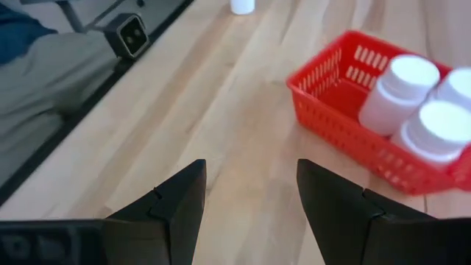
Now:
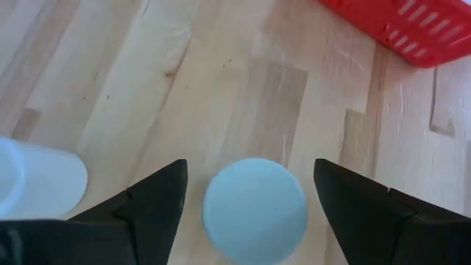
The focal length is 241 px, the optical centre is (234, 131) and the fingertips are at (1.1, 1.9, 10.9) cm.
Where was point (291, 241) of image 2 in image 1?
out of view
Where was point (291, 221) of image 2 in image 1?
out of view
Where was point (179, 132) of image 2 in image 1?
[207, 239]
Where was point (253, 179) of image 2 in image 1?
out of view
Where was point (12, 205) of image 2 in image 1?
out of view
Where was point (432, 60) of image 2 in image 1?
[415, 190]
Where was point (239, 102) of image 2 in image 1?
[257, 216]
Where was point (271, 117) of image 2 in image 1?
[282, 231]
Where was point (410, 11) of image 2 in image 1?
[384, 155]
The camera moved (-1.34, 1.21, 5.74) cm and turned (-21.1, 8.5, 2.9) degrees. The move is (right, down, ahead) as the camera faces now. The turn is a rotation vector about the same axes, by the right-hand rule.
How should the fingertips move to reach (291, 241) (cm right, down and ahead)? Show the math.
Same point in image 1: out of view, so can't triangulate
Estimated depth ≈ 9.2 cm
Right of the camera = (x - centre x) * depth / focal length = (291 - 234) * 9.2 / 241 = 2.2 cm
Down from the camera = (y - centre y) * depth / focal length = (241 - 131) * 9.2 / 241 = 4.2 cm
From the fingertips = (right, down, depth) - fingertips = (2.2, 4.2, 9.2) - (1.1, 1.9, 10.9) = (1.1, 2.3, -1.7) cm
Between the fingers? maybe
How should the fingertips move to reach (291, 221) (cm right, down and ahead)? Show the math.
Same point in image 1: out of view, so can't triangulate
Estimated depth ≈ 9.4 cm
Right of the camera = (x - centre x) * depth / focal length = (291 - 234) * 9.4 / 241 = 2.2 cm
Down from the camera = (y - centre y) * depth / focal length = (221 - 131) * 9.4 / 241 = 3.5 cm
From the fingertips = (right, down, depth) - fingertips = (2.2, 3.5, 9.4) - (1.1, 1.9, 10.9) = (1.1, 1.6, -1.5) cm
Between the fingers? maybe
